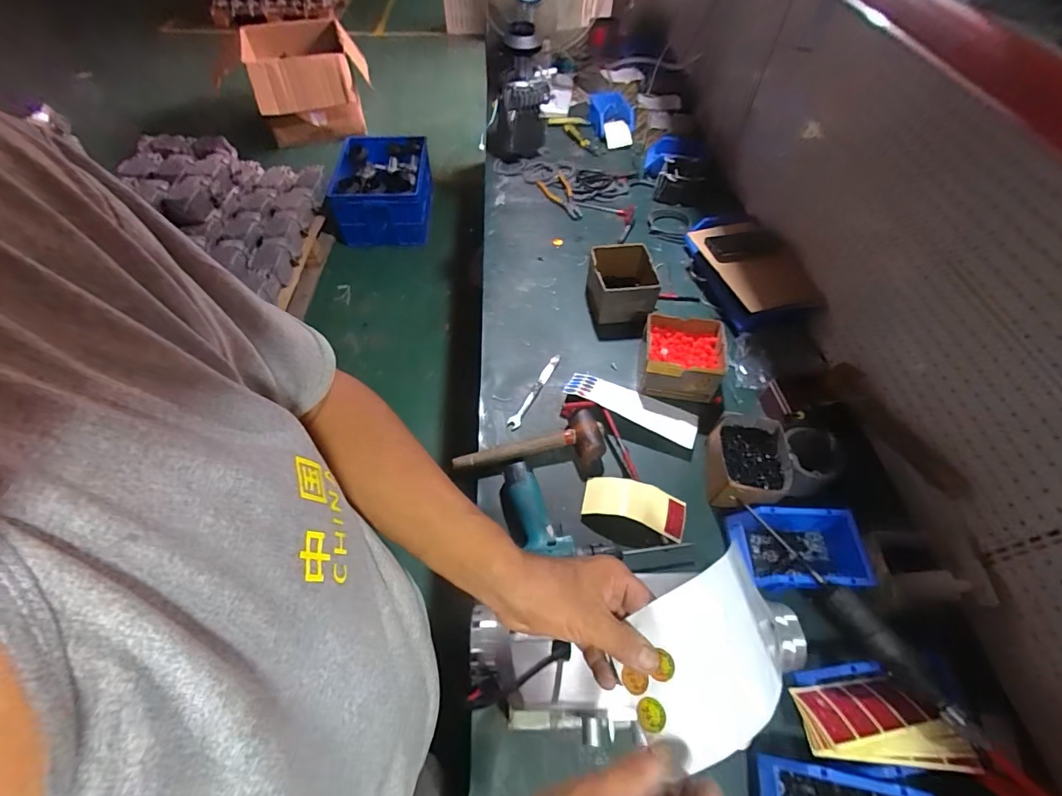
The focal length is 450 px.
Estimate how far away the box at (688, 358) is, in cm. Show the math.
Edges: (682, 318), (682, 400)
Actual size across the view ≈ 16.8 cm
Apparent size = 400 - 318 = 82 px
Distance from the camera = focal length × actual size / apparent size = 450 × 16.8 / 82 = 92.2 cm
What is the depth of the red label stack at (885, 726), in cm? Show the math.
Edges: (788, 690), (982, 771)
Actual size across the view ≈ 26.5 cm
Apparent size = √((982 - 788)² + (771 - 690)²) = 210 px
Distance from the camera = focal length × actual size / apparent size = 450 × 26.5 / 210 = 56.8 cm
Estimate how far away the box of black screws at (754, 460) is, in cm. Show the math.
Edges: (733, 413), (733, 508)
Actual size across the view ≈ 16.6 cm
Apparent size = 508 - 413 = 95 px
Distance from the camera = focal length × actual size / apparent size = 450 × 16.6 / 95 = 78.6 cm
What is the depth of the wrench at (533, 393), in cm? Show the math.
Edges: (558, 355), (509, 429)
Actual size across the view ≈ 18.3 cm
Apparent size = √((558 - 509)² + (429 - 355)²) = 89 px
Distance from the camera = focal length × actual size / apparent size = 450 × 18.3 / 89 = 92.5 cm
